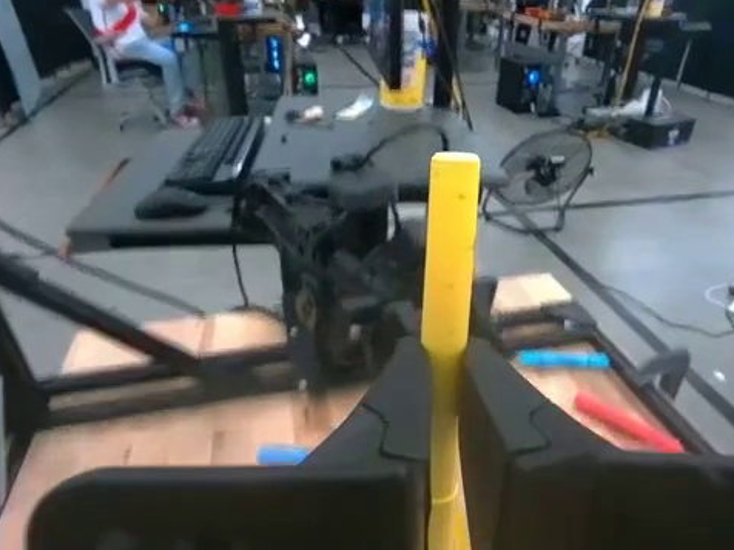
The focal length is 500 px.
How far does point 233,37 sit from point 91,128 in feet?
5.758

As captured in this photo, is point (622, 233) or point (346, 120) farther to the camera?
point (622, 233)

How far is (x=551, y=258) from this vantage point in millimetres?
2622

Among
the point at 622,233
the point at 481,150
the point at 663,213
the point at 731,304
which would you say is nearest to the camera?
the point at 481,150

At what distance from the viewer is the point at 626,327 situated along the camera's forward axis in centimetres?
211.3

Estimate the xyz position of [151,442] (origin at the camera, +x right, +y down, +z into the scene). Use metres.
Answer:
(-0.244, 0.192, 0.576)

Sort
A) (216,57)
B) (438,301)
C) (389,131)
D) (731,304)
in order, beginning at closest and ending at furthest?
(438,301), (389,131), (731,304), (216,57)

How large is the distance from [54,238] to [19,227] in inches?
11.36

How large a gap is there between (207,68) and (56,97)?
225.6 cm

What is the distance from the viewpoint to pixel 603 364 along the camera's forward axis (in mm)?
664

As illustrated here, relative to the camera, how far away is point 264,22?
11.828 ft

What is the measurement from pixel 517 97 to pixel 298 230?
5.094 metres

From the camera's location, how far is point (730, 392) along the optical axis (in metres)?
1.785

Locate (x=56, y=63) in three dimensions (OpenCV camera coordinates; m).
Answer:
(-3.130, -2.133, 5.135)

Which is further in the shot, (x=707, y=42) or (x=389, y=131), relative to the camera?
(x=707, y=42)

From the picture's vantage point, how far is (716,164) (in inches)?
150.82

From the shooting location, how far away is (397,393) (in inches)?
3.04

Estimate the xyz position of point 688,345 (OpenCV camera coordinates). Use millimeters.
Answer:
(1341, 296, 2013)

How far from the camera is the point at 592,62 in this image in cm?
535.8

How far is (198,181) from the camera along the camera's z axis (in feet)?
3.192

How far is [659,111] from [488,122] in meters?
1.538

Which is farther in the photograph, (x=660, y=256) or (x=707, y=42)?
(x=707, y=42)

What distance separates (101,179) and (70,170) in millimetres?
328
